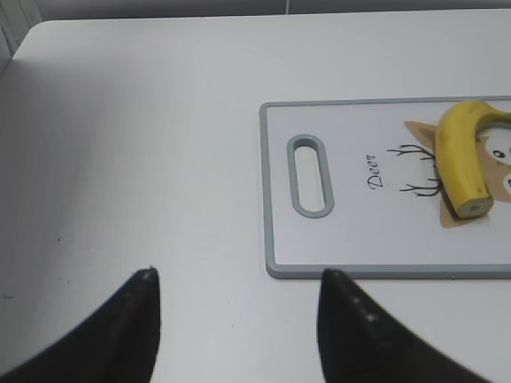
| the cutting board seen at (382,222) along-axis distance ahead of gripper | 27.1cm |
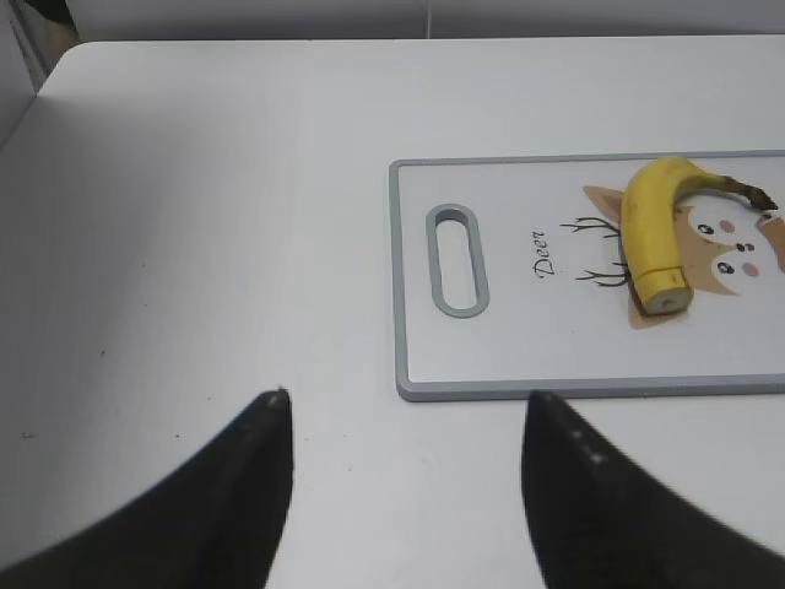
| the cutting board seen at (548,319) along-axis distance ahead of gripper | 28.1cm |
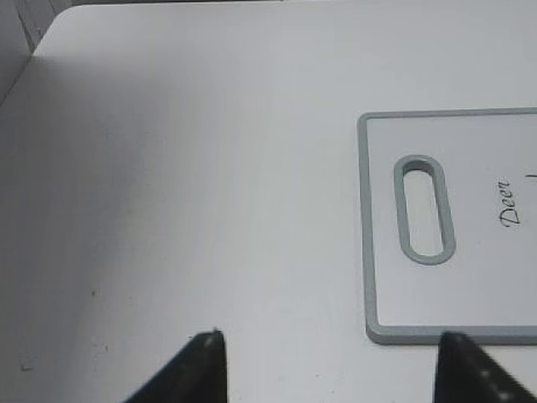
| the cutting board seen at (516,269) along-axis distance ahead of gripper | 27.2cm |
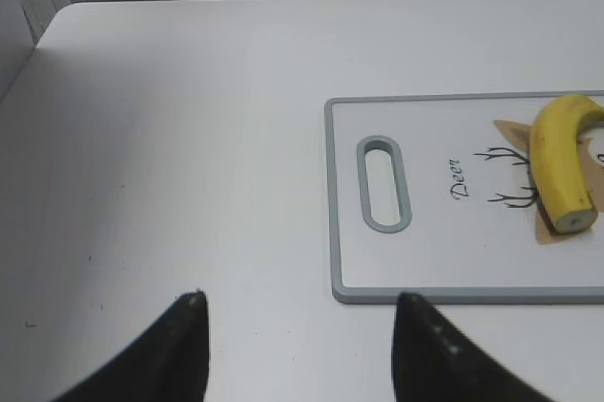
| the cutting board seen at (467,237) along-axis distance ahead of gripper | 27.2cm |
